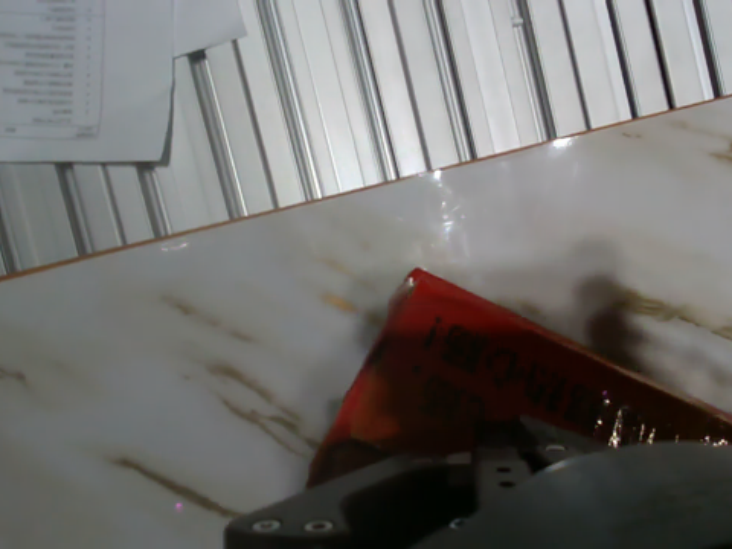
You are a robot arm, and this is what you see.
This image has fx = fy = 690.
**how far is it the surface at (728, 202) to the surface at (75, 258)**
365 millimetres

**how far is it the surface at (60, 121) to the surface at (557, 81)**
278 millimetres

**how far is it the surface at (575, 202) to the surface at (48, 342)**
309 millimetres

**Tell me if the surface at (60, 121) is nearer to the camera than 500 millimetres.**
Yes

